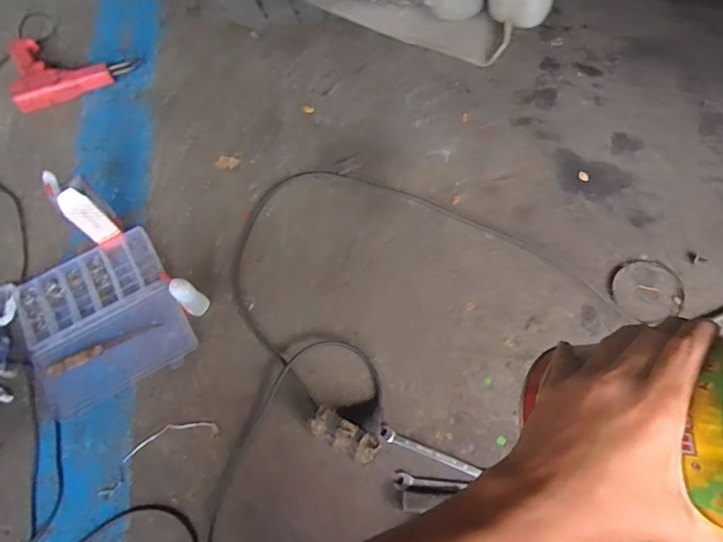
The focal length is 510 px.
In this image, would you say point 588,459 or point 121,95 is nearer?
point 588,459

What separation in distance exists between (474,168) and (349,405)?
42.5 cm

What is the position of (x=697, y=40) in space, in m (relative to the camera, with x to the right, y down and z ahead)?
(0.606, -0.415, 0.912)

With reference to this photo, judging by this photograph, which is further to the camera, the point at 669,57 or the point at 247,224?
the point at 669,57

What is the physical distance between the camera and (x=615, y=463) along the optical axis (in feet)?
0.781

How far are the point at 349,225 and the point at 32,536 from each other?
0.591 meters

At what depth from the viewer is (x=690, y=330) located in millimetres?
261

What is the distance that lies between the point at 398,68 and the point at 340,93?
0.113 meters

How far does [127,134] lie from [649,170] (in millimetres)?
865

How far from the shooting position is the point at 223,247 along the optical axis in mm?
788

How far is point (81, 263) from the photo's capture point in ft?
2.534

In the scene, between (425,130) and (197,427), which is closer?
(197,427)

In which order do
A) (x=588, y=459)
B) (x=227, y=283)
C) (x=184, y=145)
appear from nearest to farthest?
1. (x=588, y=459)
2. (x=227, y=283)
3. (x=184, y=145)

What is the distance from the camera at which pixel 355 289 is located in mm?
746

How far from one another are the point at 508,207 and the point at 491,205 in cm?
2.6

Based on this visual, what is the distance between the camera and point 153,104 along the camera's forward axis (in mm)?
942

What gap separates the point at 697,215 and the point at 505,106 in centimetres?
34.4

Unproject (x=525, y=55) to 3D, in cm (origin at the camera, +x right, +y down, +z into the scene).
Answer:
(29.1, -38.1, 89.5)

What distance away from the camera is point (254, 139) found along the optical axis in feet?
3.008

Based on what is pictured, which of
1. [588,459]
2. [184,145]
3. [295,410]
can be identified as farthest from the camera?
[184,145]

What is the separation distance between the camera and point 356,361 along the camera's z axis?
0.706 m

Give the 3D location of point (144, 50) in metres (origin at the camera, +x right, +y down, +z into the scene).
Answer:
(-0.410, -0.416, 0.955)

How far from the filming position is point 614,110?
85.5cm
